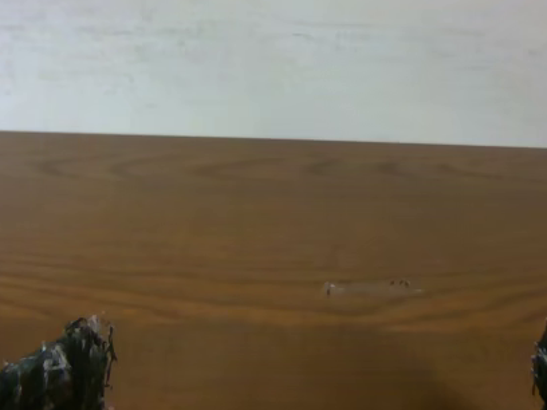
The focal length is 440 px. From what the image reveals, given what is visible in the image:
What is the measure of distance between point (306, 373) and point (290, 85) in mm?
395

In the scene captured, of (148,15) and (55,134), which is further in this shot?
(55,134)

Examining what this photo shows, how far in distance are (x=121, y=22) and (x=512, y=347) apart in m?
0.556

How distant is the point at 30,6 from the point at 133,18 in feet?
0.422

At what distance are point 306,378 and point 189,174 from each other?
31.1 cm

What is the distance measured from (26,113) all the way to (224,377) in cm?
52.5

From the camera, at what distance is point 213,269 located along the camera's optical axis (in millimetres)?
378

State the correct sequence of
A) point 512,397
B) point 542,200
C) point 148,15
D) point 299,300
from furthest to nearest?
1. point 148,15
2. point 542,200
3. point 299,300
4. point 512,397

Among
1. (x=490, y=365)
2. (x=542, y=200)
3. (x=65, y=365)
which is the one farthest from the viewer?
(x=542, y=200)

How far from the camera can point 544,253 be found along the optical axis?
38.3 centimetres

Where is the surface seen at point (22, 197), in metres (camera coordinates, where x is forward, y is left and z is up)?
(0.490, 0.269, 0.008)

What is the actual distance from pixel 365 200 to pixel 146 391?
0.291 metres

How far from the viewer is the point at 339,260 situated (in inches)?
15.12

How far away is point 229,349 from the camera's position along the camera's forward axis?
305mm

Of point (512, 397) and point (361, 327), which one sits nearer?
point (512, 397)

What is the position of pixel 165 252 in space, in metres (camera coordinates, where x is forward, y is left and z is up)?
(0.400, 0.096, -0.043)

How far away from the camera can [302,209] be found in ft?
1.502

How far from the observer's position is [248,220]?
443 millimetres

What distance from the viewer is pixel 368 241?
406 millimetres

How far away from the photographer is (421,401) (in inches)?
10.39

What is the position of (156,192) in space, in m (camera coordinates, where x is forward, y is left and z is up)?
(0.494, 0.128, 0.014)

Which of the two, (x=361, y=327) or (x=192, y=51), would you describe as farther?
(x=192, y=51)

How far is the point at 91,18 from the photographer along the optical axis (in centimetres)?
56.2
